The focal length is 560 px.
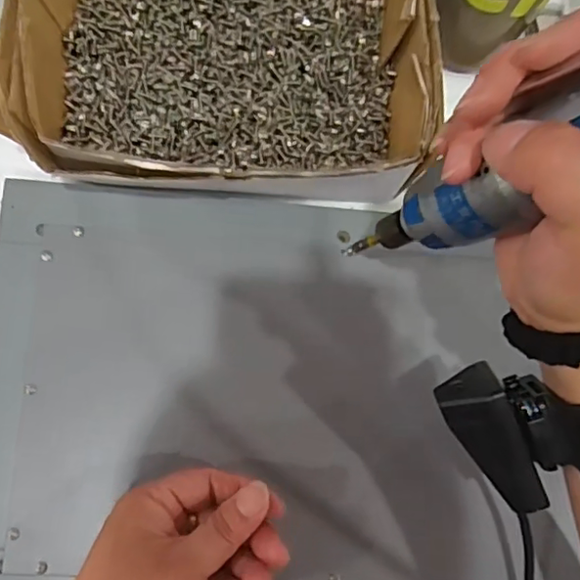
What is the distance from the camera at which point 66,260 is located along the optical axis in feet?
1.088

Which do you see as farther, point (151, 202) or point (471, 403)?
point (151, 202)

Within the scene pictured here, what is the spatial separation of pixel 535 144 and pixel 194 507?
220mm

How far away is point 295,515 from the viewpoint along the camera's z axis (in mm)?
316

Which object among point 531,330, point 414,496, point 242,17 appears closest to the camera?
point 531,330

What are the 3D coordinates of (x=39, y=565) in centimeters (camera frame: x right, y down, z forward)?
(-13.8, 15.2, 28.7)

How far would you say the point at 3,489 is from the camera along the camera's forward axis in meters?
0.296

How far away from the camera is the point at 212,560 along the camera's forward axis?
254mm

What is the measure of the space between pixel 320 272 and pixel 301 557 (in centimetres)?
17.0

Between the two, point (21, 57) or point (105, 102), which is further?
point (105, 102)

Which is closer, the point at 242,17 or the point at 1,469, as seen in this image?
the point at 1,469

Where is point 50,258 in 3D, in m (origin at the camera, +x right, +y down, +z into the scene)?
(-0.145, -0.019, 0.330)

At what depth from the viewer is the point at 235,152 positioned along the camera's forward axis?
34.9cm

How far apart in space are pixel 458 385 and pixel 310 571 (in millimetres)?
140

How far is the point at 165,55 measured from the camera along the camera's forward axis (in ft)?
1.188

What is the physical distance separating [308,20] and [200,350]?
0.228 meters

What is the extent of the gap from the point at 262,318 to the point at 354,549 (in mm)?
145

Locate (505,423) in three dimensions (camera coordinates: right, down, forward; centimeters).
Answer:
(9.5, 6.1, 25.5)

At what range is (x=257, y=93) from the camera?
1.198 ft

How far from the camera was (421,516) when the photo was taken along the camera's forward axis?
1.071ft

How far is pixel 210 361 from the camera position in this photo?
0.335 m

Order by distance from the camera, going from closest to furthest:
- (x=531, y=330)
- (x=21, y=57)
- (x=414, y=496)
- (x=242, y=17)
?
(x=531, y=330) → (x=21, y=57) → (x=414, y=496) → (x=242, y=17)
